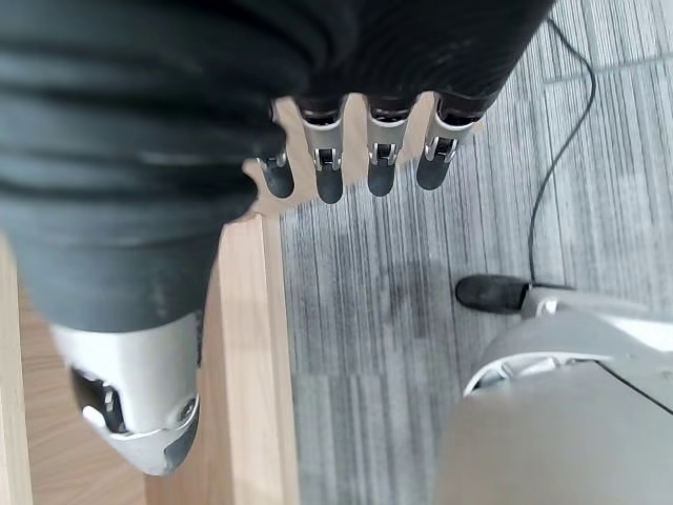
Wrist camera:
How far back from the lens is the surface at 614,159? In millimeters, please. I'd say 520 mm.
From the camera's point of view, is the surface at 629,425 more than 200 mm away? No
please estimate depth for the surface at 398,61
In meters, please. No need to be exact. I'd say 0.07 m.
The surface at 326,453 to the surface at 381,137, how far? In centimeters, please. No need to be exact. About 68 cm apart.
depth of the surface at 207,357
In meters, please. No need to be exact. The depth is 0.69 m.
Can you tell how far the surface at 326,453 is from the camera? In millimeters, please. Depth: 667 mm.
